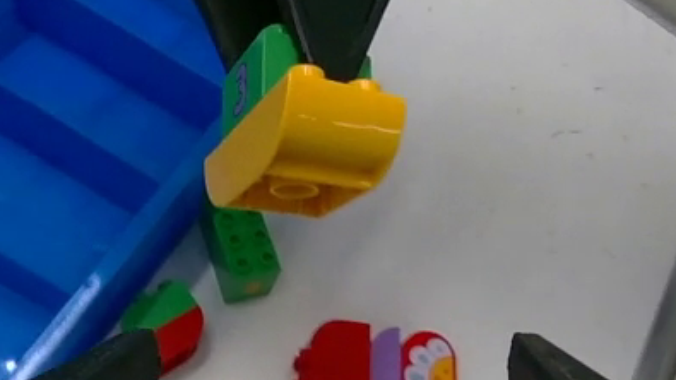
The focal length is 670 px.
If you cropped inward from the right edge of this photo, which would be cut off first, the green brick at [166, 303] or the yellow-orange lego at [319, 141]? The yellow-orange lego
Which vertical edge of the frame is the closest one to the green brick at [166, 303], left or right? Left
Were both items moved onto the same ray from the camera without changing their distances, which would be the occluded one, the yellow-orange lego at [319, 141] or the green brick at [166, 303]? The green brick
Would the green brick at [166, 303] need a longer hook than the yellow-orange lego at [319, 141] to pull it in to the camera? Yes
